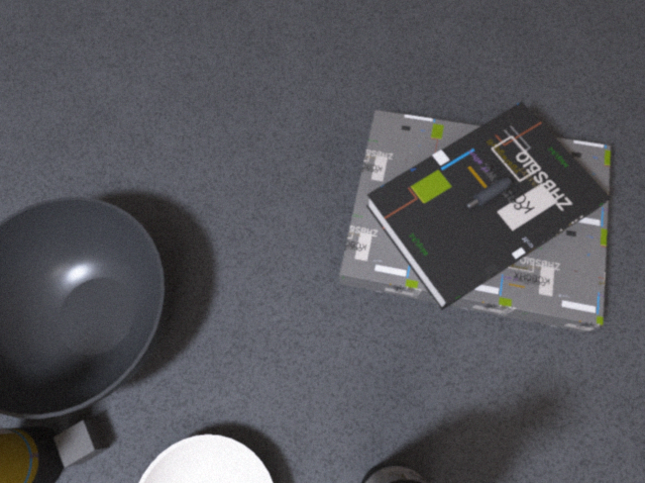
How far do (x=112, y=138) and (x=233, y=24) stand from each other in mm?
200

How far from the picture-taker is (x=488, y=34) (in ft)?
1.833

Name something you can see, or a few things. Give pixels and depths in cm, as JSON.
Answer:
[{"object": "bowl", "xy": [54, 308], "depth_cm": 47.2}, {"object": "book", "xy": [493, 228], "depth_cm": 41.3}, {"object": "plug", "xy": [489, 192], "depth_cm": 41.2}]

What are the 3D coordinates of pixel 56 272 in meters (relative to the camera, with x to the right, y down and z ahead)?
(-0.266, 0.031, 0.476)

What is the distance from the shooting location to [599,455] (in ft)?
1.327

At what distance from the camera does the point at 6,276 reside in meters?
0.451

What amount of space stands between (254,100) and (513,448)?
0.442 m

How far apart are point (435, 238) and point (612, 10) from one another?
0.386 m

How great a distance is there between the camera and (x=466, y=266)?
0.403 meters

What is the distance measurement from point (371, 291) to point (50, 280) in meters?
0.320

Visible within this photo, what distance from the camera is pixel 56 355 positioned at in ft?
1.488

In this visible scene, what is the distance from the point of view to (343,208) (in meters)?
0.496

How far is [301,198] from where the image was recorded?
19.77 inches

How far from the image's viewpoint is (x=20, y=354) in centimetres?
44.1

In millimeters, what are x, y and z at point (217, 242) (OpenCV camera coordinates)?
(-108, 2, 491)
